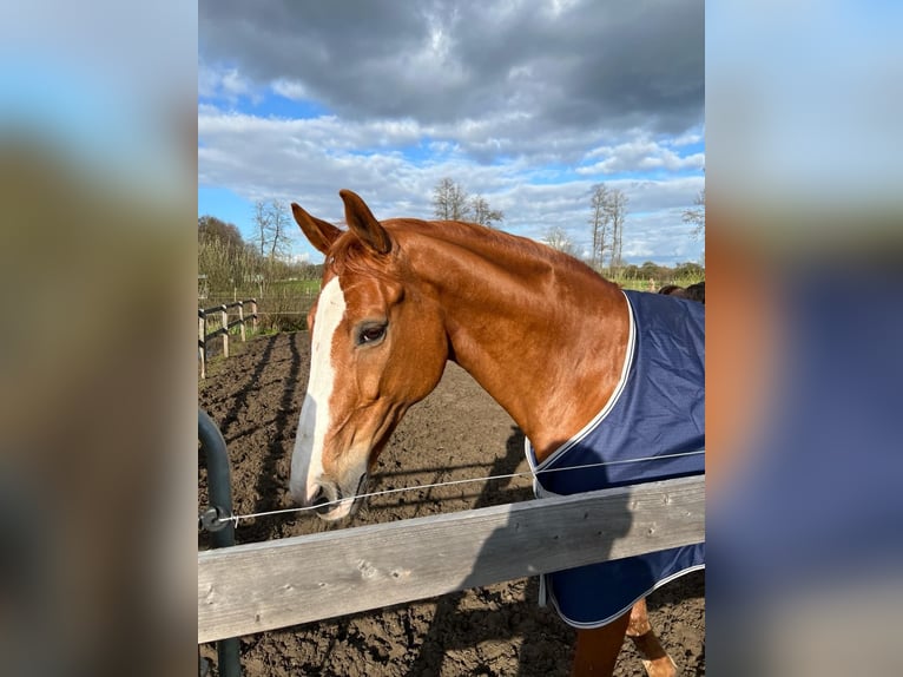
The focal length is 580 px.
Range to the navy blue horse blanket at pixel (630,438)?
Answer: 1537 mm
